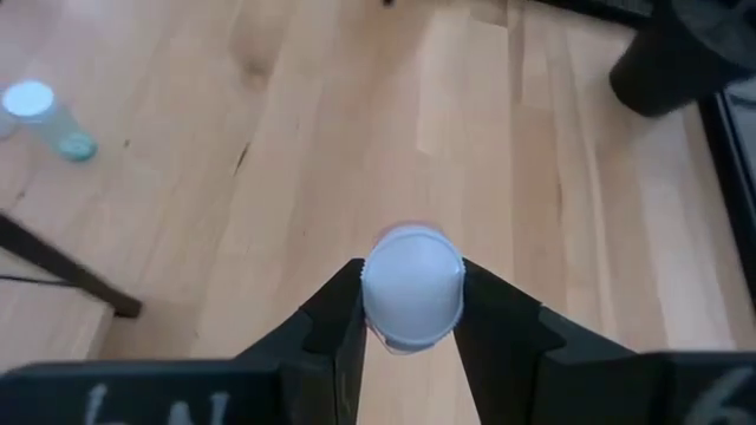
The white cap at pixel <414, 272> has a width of 1.0 inches.
